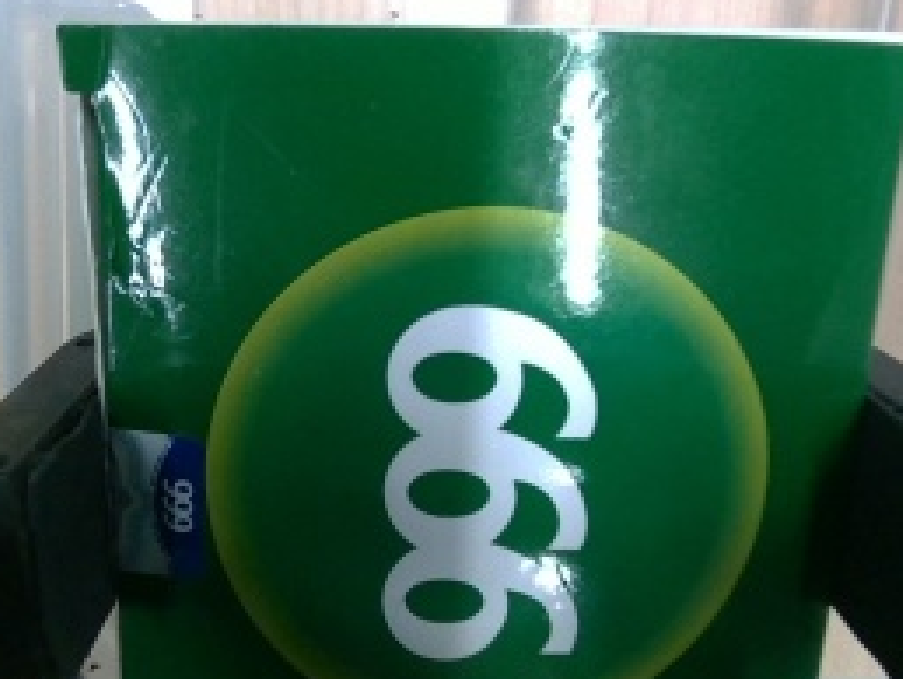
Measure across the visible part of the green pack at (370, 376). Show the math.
Real size ~ 7.4 cm
Edge pixels: (103, 376), (866, 376)
Apparent size = 866 - 103 = 763 px
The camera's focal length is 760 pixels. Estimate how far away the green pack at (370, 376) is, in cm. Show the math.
Distance = focal length * real size / apparent size = 760 * 7.4 / 763 = 7.4 cm
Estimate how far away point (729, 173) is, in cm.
6.8
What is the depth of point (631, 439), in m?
0.072
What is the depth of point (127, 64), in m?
0.067
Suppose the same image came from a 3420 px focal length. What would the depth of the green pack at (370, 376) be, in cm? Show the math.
Distance = focal length * real size / apparent size = 3420 * 7.4 / 763 = 33.2 cm
